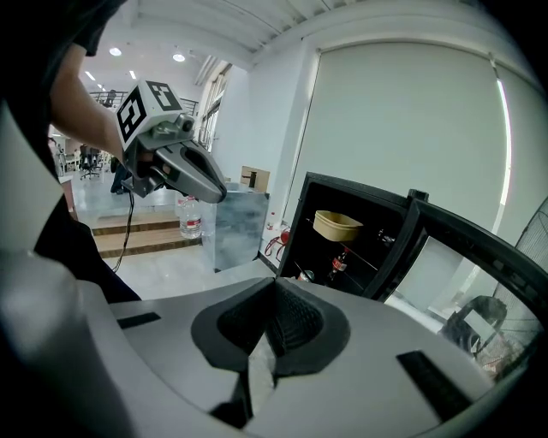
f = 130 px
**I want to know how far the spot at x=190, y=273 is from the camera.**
Its depth is about 110.0cm.

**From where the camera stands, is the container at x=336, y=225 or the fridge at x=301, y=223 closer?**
Looks like the container.

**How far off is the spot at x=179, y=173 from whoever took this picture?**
Approximately 13.6cm.

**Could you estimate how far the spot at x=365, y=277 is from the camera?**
About 47.0cm from the camera.

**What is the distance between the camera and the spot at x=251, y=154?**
It's roughly 153.1cm from the lens.

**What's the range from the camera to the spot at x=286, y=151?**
Around 121.8cm.

